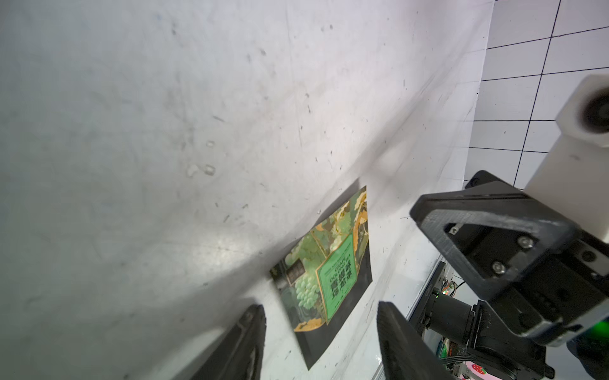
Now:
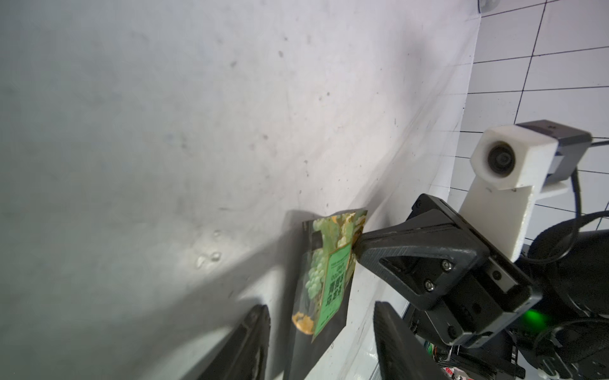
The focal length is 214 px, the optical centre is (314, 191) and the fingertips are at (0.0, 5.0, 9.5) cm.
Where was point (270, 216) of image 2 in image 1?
[270, 143]
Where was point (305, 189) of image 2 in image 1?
[307, 127]
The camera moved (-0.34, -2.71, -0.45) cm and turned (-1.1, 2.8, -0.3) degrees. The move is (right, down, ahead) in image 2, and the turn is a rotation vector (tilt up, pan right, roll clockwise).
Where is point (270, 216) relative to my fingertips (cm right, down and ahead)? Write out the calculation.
Same point in image 1: (270, 143)
Lens distortion: small
Without the rotation = (270, 143) rotated by (1.1, -2.8, 0.3) degrees = (259, 138)
Shift in y = 138 - 216 = -78 px
Pixels from centre = 138 - 191 = -53 px
Depth = (focal length * move down - pixels from centre * move ahead) / shift = (214 * (-2.71) - (-53) * (-0.45)) / (-78) = (-579.94 - 23.85) / (-78) = -603.79 / (-78) = 7.7 cm
Right of the camera = (x - centre x) * depth / focal length = (270 - 314) * 7.7 / 214 = -1.6 cm
Down from the camera = (y - centre y) * depth / focal length = (216 - 191) * 7.7 / 214 = 0.9 cm
Offset = (right, down, depth) - fingertips = (-1.6, 0.9, 7.7) - (0.0, 5.0, 9.5) = (-1.6, -4.1, -1.8) cm
Is that point where the fingertips would close? no
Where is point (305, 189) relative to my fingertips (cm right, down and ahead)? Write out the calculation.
Same point in image 1: (307, 127)
Lens distortion: small
Without the rotation = (307, 127) rotated by (1.1, -2.8, 0.3) degrees = (297, 122)
Shift in y = 122 - 189 = -67 px
Pixels from centre = 122 - 191 = -69 px
Depth = (focal length * move down - pixels from centre * move ahead) / shift = (214 * (-2.71) - (-69) * (-0.45)) / (-67) = (-579.94 - 31.05) / (-67) = -610.99 / (-67) = 9.1 cm
Right of the camera = (x - centre x) * depth / focal length = (305 - 314) * 9.1 / 214 = -0.4 cm
Down from the camera = (y - centre y) * depth / focal length = (189 - 191) * 9.1 / 214 = -0.1 cm
Offset = (right, down, depth) - fingertips = (-0.4, -0.1, 9.1) - (0.0, 5.0, 9.5) = (-0.4, -5.1, -0.4) cm
Is that point where the fingertips would close? no
